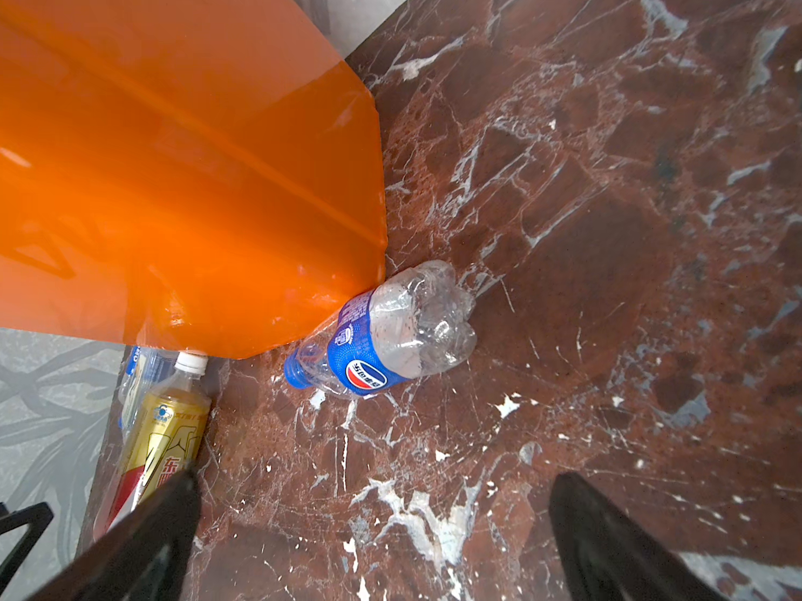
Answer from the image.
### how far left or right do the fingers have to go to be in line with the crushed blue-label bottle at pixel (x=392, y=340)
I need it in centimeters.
1.5 cm to the right

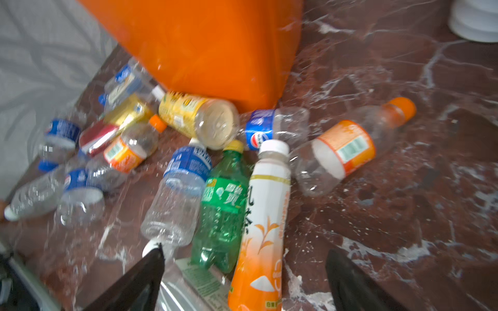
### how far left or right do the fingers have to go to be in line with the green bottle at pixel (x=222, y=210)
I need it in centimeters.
2.2 cm to the left

